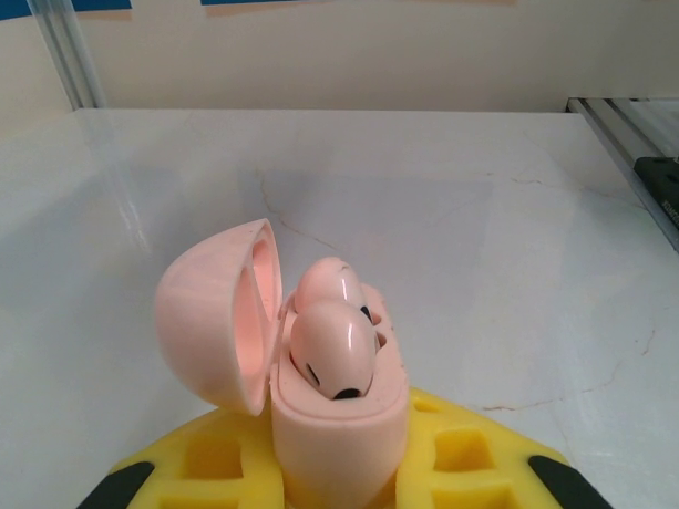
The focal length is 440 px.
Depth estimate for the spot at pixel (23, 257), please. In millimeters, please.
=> The spot at pixel (23, 257) sits about 323 mm away.
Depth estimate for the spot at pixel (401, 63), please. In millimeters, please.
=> The spot at pixel (401, 63) sits about 580 mm away.
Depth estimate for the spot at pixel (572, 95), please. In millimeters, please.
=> The spot at pixel (572, 95) sits about 560 mm away.
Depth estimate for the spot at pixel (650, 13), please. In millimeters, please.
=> The spot at pixel (650, 13) sits about 498 mm away.
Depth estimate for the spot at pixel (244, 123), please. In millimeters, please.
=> The spot at pixel (244, 123) sits about 551 mm away.
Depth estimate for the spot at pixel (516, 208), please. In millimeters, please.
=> The spot at pixel (516, 208) sits about 339 mm away.
